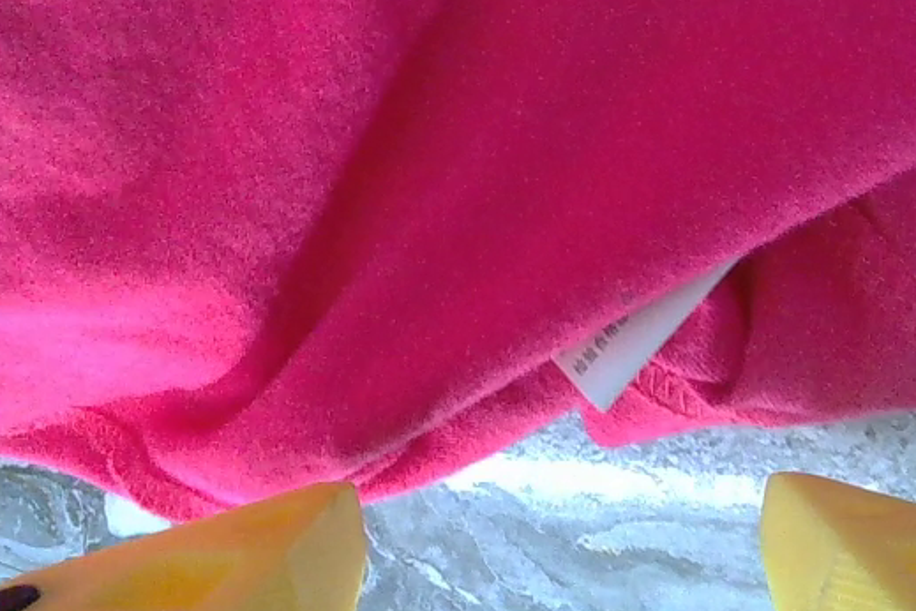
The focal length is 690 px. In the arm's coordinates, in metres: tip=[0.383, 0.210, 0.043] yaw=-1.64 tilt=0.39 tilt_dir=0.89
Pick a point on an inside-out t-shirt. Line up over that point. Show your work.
Inside-out t-shirt: at (518, 92)
Spot straight below the gripper: (598, 444)
Error right in the picture ≈ -0.009 m
Error up in the picture ≈ 0.056 m
Picture right, in the arm's axes = (cos(yaw), sin(yaw)) = (cos(-1.64), sin(-1.64)) = (-0.069, -0.998)
Picture up, in the arm's axes = (-sin(yaw), cos(yaw)) = (0.998, -0.069)
Move = error right × picture right + error up × picture up = -0.009 × (-0.069, -0.998) + 0.056 × (0.998, -0.069) = (0.057, 0.005) m
New position = tip + move = (0.383, 0.210) + (0.057, 0.005) = (0.440, 0.215) m
Distance to move = √(0.057² + 0.005²) = 0.057 m
Lined up to begin with (within 0.02 m)? 0.057 ≥ 0.02, so no
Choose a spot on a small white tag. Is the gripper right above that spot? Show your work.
Small white tag: at (632, 346)
Spot straight below the gripper: (598, 444)
Error right in the picture ≈ 0.009 m
Error up in the picture ≈ 0.021 m
Picture right, in the arm's axes = (cos(yaw), sin(yaw)) = (cos(-1.64), sin(-1.64)) = (-0.069, -0.998)
Picture up, in the arm's axes = (-sin(yaw), cos(yaw)) = (0.998, -0.069)
Move = error right × picture right + error up × picture up = 0.009 × (-0.069, -0.998) + 0.021 × (0.998, -0.069) = (0.020, -0.010) m
New position = tip + move = (0.383, 0.210) + (0.020, -0.010) = (0.403, 0.200) m
Distance to move = √(0.020² + (-0.010)²) = 0.022 m
Lined up (within 0.02 m)? 0.022 ≥ 0.02, so no
